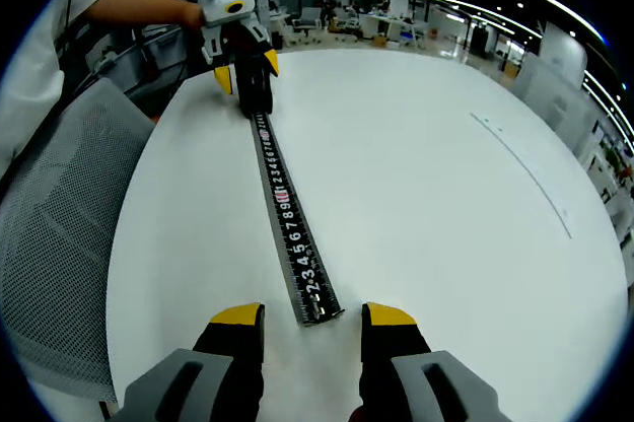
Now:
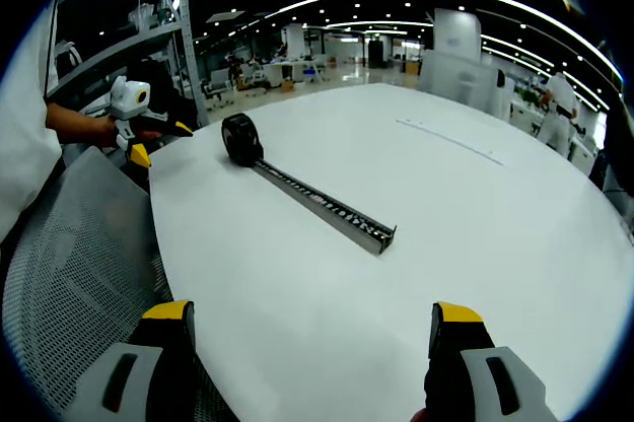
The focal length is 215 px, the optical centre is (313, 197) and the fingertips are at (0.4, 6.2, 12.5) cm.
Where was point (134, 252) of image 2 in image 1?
[119, 183]
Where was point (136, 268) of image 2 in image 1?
[116, 200]
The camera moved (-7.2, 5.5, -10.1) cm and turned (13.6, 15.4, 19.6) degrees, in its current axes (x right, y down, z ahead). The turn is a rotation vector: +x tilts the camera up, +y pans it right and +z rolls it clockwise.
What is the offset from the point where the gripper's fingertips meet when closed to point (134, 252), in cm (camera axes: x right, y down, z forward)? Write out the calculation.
In image 1: (119, 183)
Lens distortion: too large to triangulate
Depth by eye ≈ 20.3 cm
Right of the camera ≈ -23.5 cm
Down from the camera ≈ 7.2 cm
Offset = (right, down, depth) - fingertips = (-23.5, 7.2, 20.3) - (0.4, 6.2, 12.5) = (-23.9, 1.0, 7.8) cm
Would closing now pinch that exact spot? no
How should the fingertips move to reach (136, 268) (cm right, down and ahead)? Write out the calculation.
In image 1: (116, 200)
Lens distortion: too large to triangulate
Depth by eye ≈ 18.6 cm
Right of the camera ≈ -21.6 cm
Down from the camera ≈ 8.7 cm
Offset = (right, down, depth) - fingertips = (-21.6, 8.7, 18.6) - (0.4, 6.2, 12.5) = (-22.0, 2.5, 6.1) cm
Would closing now pinch that exact spot? no
